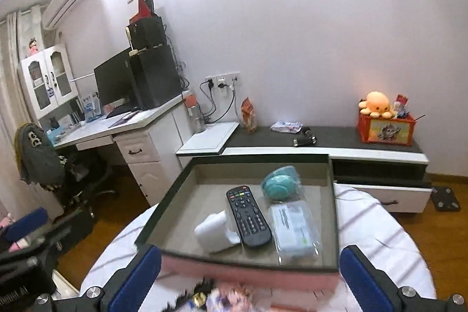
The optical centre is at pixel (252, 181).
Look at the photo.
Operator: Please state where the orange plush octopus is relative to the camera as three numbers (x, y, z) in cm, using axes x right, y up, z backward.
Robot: [67.0, 42.6, -93.1]
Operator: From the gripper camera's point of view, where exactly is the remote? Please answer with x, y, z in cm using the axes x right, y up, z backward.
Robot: [0.7, -6.3, -31.0]
